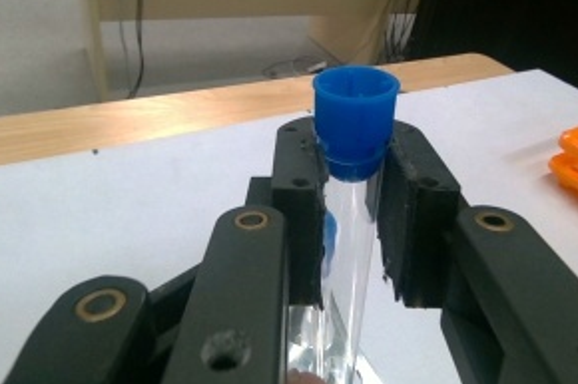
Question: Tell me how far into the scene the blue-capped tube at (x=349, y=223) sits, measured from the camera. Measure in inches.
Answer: ~3.9 in.

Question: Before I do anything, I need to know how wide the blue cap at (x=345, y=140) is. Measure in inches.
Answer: ~0.7 in.

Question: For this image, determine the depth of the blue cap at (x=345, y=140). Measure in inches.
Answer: ~3.7 in.

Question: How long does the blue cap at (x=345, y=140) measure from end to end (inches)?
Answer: ~1.1 in.

